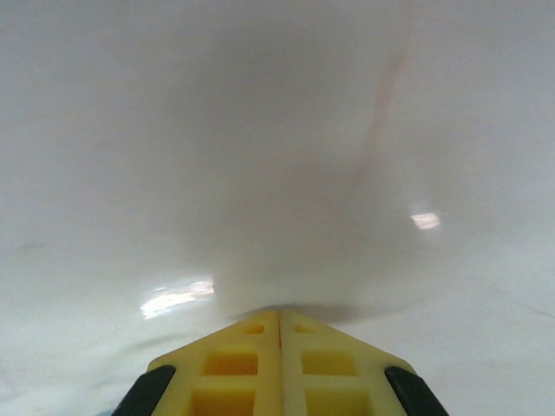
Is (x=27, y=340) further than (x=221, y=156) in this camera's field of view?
Yes

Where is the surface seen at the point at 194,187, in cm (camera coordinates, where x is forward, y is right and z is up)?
(8.1, -1.9, 0.5)

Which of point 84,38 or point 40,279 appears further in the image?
point 40,279

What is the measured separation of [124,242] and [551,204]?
0.106 m

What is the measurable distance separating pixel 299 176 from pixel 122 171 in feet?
0.137

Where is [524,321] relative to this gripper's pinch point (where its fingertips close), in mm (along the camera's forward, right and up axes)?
(1, 68, 2)

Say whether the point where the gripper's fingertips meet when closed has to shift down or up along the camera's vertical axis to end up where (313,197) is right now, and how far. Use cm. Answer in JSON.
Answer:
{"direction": "up", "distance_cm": 3.6}

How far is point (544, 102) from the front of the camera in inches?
2.86

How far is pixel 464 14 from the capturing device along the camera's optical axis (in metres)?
0.066

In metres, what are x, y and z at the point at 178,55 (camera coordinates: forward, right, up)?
(0.070, -0.020, 0.032)

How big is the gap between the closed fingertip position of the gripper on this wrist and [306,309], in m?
0.009

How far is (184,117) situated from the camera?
7.5 cm

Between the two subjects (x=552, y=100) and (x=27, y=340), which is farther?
(x=27, y=340)

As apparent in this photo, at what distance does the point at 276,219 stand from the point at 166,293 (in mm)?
37

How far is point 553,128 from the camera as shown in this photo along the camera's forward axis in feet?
0.245

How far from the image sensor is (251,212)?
8.3 centimetres

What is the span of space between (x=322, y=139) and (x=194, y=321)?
2.42 inches

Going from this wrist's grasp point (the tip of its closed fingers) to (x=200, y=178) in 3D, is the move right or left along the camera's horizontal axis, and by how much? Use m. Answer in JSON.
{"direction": "left", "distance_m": 0.019}

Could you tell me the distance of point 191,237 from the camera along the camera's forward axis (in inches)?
3.40

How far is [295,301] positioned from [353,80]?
58 millimetres

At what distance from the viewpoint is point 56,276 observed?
3.61 inches

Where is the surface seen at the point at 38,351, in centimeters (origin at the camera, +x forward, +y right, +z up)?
(10.2, -7.2, -4.4)

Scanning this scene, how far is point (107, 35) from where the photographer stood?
0.069m

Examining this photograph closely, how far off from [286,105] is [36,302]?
0.289 ft

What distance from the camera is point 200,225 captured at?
3.35 inches
